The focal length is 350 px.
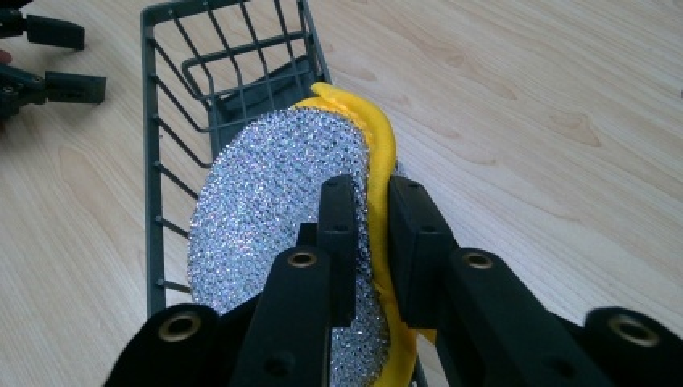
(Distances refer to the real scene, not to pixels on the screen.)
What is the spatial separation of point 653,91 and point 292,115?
30.0 centimetres

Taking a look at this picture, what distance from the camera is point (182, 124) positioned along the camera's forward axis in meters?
0.290

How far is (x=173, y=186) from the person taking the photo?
0.870 feet

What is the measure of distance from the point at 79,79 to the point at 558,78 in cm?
38.5

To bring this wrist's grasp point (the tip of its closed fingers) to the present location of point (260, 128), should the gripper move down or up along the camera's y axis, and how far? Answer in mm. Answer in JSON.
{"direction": "up", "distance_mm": 29}

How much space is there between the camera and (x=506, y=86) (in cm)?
27.8

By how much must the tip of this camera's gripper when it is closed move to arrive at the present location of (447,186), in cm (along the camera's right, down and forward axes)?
(6.6, -1.1, 13.6)

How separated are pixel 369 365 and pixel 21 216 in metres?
0.313

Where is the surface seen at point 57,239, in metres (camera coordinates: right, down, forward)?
(-0.211, 0.034, 0.258)

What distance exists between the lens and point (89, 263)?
0.248 metres

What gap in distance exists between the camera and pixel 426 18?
315mm

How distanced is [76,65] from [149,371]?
386 mm

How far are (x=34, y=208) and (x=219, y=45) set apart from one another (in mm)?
201

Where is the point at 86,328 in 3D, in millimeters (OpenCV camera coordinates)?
(-169, 89, 230)

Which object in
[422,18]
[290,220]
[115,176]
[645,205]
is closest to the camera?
[290,220]

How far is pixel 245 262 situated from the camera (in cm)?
10.2

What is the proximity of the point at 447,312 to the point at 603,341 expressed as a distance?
0.087 feet

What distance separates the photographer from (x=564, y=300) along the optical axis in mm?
212

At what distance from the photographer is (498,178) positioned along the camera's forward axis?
0.248m

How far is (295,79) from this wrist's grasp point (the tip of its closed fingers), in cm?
16.9

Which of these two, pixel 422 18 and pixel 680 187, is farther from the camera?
pixel 422 18

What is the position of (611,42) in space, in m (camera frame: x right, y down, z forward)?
(0.224, -0.124, 0.287)

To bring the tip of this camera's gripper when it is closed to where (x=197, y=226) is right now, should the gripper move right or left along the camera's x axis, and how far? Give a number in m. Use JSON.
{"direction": "left", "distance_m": 0.056}

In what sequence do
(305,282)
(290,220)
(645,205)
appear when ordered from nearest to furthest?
1. (305,282)
2. (290,220)
3. (645,205)

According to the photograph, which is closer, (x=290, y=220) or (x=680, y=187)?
(x=290, y=220)

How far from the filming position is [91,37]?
1.118 feet

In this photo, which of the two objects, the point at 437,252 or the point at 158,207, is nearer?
the point at 437,252
